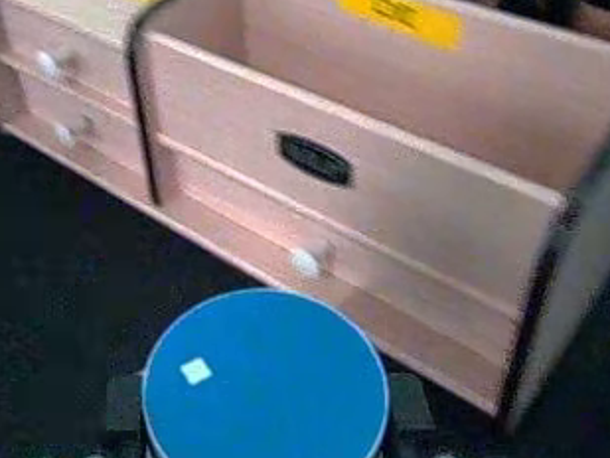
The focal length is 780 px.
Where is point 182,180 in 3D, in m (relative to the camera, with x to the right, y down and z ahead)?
(-0.053, -0.021, 0.333)

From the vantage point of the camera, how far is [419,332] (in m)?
0.288

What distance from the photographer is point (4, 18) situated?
0.344 m

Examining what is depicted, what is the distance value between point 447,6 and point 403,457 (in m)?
0.168

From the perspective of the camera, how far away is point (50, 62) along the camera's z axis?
0.321m

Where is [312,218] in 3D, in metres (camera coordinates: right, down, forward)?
(0.002, -0.004, 0.282)

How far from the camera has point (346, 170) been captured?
25.6cm

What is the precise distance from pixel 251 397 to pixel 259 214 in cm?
16.7

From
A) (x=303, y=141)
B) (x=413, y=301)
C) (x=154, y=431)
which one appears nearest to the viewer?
(x=154, y=431)

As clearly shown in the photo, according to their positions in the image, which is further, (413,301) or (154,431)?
(413,301)

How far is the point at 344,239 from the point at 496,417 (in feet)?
0.251

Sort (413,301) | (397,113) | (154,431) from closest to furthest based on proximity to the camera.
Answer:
(154,431) → (413,301) → (397,113)

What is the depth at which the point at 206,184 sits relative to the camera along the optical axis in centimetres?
32.3

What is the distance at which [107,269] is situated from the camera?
12.52 inches

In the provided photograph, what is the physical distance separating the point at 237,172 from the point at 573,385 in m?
0.139

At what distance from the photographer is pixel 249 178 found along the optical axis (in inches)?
11.54

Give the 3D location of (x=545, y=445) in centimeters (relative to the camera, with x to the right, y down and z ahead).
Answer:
(7.6, 6.8, 26.3)

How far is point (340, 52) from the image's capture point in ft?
0.997

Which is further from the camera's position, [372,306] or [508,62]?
[372,306]

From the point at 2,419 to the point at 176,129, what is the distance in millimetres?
124

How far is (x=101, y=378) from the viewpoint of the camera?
0.280m

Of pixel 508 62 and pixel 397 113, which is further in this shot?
pixel 397 113

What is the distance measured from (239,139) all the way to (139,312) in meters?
0.080
